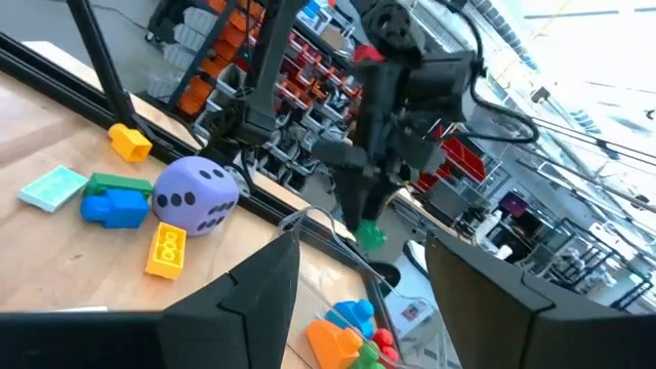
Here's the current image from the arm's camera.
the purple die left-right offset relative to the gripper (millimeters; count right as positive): -176
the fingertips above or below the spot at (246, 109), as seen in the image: below
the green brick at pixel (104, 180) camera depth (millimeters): 367
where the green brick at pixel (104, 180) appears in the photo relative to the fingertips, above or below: above
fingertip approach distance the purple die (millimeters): 280
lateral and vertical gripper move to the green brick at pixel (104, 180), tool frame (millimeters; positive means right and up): -265, -68
